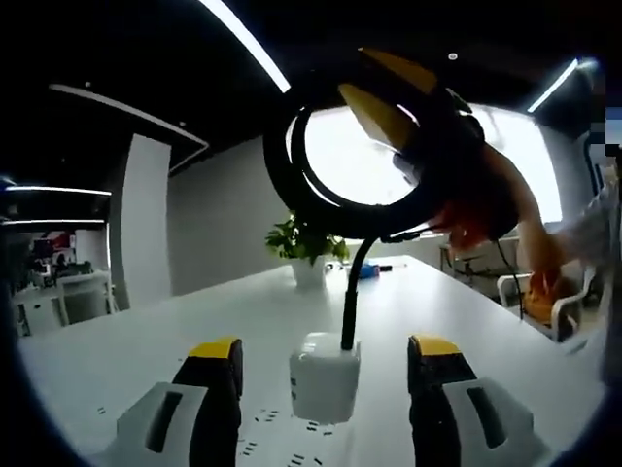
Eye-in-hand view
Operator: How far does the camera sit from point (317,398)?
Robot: Around 8.3 centimeters.
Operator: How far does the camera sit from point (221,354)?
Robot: Around 8.2 centimeters.
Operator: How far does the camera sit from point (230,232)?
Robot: Around 242.6 centimeters.
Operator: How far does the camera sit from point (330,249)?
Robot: Around 85.1 centimeters.
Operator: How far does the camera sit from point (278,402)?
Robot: Around 18.0 centimeters.
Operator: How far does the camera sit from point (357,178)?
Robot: Around 220.1 centimeters.
